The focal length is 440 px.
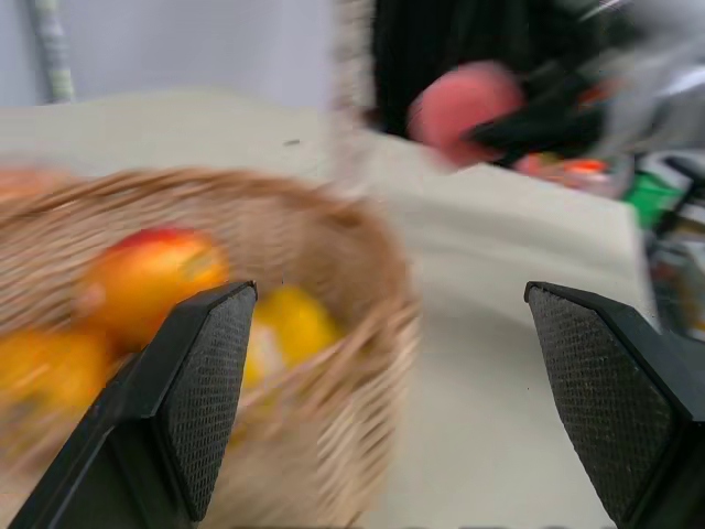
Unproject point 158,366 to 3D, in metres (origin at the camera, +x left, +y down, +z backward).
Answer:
(0.029, 0.015, -0.064)

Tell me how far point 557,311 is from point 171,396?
0.075 metres

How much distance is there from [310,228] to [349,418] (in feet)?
0.434

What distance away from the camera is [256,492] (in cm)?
13.0

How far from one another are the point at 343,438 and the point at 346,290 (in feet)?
0.350

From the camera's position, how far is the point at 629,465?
66 millimetres

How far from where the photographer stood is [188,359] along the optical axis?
67mm

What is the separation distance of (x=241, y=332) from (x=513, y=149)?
220mm

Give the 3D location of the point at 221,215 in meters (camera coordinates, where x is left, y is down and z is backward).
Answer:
(0.080, -0.031, -0.266)

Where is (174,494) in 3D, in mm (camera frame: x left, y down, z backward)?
(27, 35, -65)

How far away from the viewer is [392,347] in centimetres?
14.1

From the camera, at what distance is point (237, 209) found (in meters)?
0.262

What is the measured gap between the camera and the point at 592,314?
0.252 ft

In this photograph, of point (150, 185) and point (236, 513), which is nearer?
point (236, 513)

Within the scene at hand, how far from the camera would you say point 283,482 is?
134 mm

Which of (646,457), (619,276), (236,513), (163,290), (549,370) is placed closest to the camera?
(646,457)

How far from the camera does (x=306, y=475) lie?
0.137 metres

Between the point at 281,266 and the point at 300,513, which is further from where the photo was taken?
the point at 281,266

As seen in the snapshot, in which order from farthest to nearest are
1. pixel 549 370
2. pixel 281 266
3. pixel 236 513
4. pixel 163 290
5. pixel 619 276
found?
pixel 619 276 > pixel 281 266 > pixel 163 290 > pixel 236 513 > pixel 549 370

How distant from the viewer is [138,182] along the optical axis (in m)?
0.230

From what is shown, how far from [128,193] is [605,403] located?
23.9cm

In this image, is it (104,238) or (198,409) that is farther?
(104,238)

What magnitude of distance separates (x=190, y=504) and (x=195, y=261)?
0.481 ft
